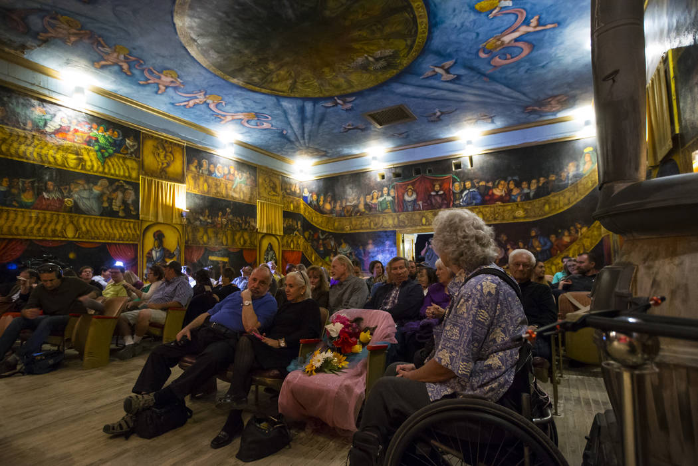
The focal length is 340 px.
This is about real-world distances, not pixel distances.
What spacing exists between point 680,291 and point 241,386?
317 cm

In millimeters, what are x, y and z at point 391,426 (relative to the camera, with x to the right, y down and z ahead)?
(229, 1030, 1838)

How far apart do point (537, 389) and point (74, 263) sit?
35.1ft

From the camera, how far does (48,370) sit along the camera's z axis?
204 inches

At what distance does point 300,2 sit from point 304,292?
619 cm

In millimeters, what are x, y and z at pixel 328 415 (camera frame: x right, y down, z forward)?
(-180, 1563, 2963)

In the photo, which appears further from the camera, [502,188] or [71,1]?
[502,188]

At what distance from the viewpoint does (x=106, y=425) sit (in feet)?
10.1

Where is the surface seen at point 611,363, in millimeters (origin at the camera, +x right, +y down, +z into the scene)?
(625, 310, 821)

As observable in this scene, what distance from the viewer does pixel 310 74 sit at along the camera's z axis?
9633mm

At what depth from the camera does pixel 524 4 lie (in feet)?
23.1

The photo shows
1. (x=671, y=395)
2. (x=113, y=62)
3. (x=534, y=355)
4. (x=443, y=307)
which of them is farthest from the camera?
(x=113, y=62)

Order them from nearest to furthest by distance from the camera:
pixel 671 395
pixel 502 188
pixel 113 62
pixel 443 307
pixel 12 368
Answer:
pixel 671 395 < pixel 443 307 < pixel 12 368 < pixel 113 62 < pixel 502 188

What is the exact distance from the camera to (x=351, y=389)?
9.61 ft

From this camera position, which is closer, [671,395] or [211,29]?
[671,395]

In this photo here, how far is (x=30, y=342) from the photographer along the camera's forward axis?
17.1ft

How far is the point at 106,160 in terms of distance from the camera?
32.3ft

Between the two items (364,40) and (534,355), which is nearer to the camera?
(534,355)

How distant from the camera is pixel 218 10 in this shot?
23.3 ft

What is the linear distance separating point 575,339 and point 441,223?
411 centimetres

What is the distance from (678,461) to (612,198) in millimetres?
1155

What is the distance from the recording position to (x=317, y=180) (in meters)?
17.0

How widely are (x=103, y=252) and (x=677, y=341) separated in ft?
37.5
